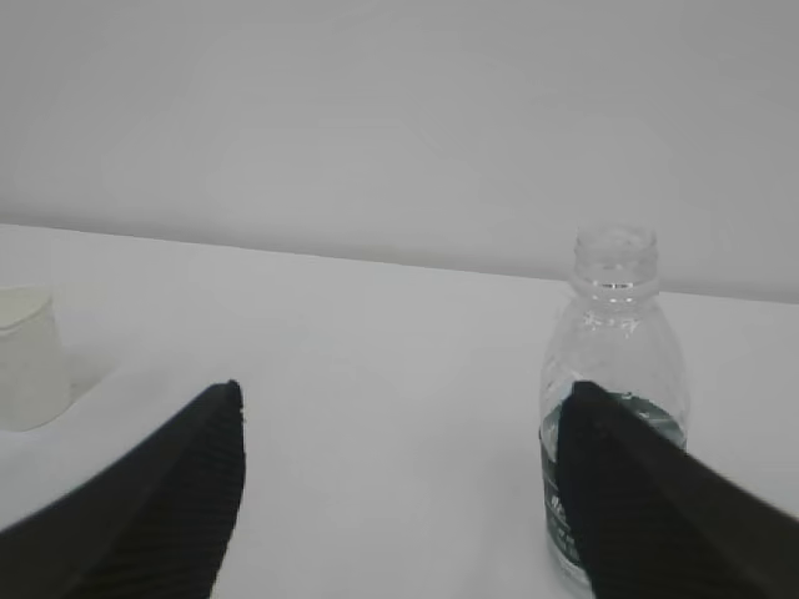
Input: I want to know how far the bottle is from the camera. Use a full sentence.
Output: From the look of it, the bottle is 231 millimeters from the camera.
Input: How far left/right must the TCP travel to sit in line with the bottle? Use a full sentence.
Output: Compared with the fingertips, the bottle sits off to the side by 84 millimeters to the right.
